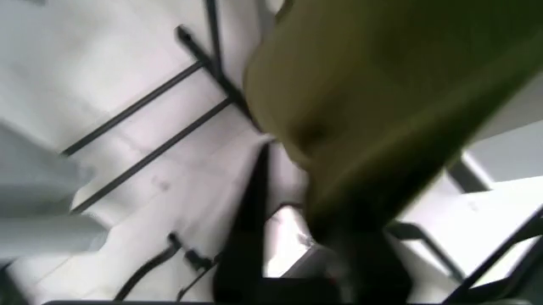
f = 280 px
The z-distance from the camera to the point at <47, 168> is 43.2 centimetres.
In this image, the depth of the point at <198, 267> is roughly 49.9 centimetres.
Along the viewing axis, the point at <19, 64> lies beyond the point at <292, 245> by 25.0 centimetres.
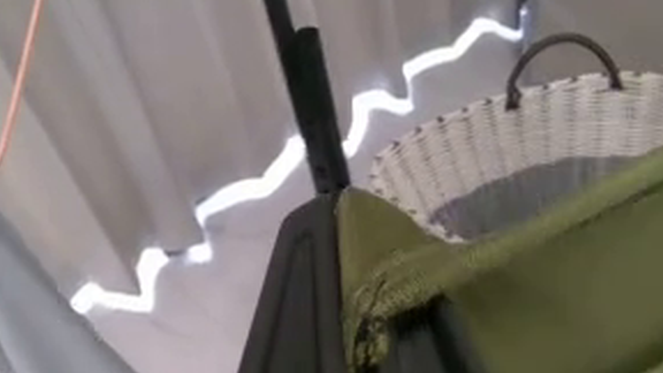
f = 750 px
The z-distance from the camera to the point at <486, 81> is 182.9 centimetres.
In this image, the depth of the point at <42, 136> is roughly 124.2 centimetres.
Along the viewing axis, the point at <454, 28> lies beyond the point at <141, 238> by 38.6 centimetres.
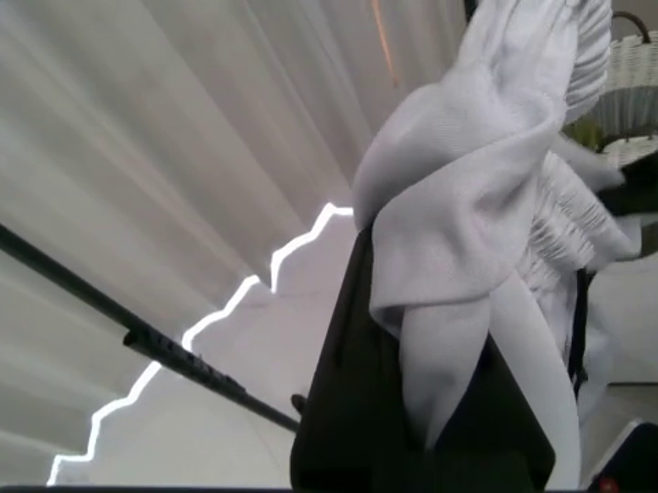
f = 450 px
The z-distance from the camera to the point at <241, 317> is 154.1 centimetres.
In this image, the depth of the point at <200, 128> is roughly 122.0 centimetres.
